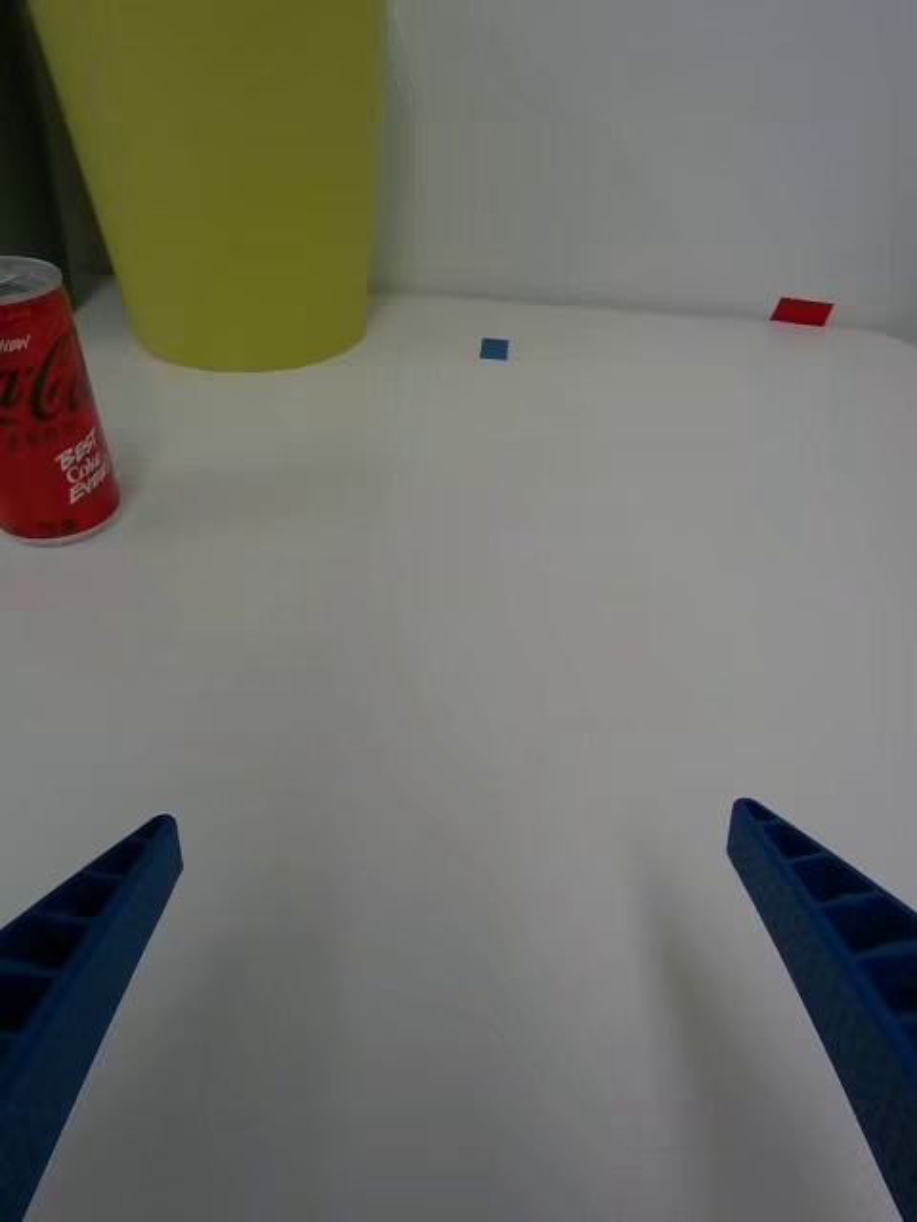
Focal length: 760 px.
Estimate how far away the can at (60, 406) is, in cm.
30.0
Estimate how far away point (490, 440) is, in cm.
42.2
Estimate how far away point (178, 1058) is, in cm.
17.4
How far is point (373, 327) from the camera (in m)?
0.545
